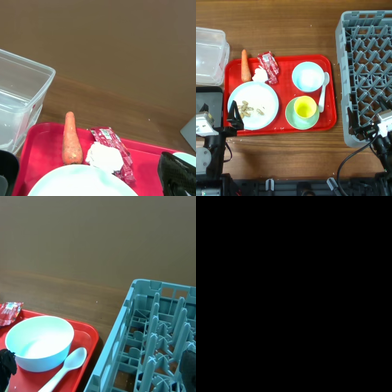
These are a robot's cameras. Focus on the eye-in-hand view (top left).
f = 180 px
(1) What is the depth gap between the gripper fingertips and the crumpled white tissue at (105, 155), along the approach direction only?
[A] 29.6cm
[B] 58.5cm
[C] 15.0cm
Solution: C
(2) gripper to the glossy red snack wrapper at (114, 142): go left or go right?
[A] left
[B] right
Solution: B
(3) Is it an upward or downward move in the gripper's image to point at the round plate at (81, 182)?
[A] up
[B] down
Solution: B
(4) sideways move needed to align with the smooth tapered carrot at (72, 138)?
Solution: Left by 0.3cm
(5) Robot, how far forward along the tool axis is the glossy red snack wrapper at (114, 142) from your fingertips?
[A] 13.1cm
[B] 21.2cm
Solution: B
